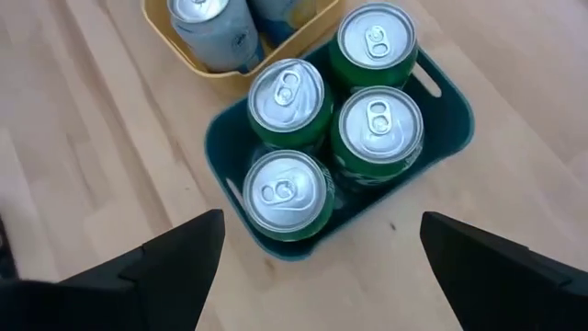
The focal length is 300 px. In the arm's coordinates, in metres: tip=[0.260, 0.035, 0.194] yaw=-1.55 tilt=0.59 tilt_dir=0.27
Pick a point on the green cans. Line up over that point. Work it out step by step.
Green cans: pixel (322, 219)
Where the gripper would land: (338, 225)
Error right in the image ≈ -0.008 m
Error up in the image ≈ 0.003 m
Image right, in the arm's axes = (cos(yaw), sin(yaw)) = (cos(-1.55), sin(-1.55)) = (0.021, -1.000)
Image up, in the arm's axes = (-sin(yaw), cos(yaw)) = (1.000, 0.021)
Move = error right × image right + error up × image up = -0.008 × (0.021, -1.000) + 0.003 × (1.000, 0.021) = (0.003, 0.008) m
Target = tip + move = (0.260, 0.035) + (0.003, 0.008) = (0.263, 0.043) m
Distance to move = √(0.003² + 0.008²) = 0.009 m
Already lined up (within 0.02 m)? 0.009 < 0.02, so yes
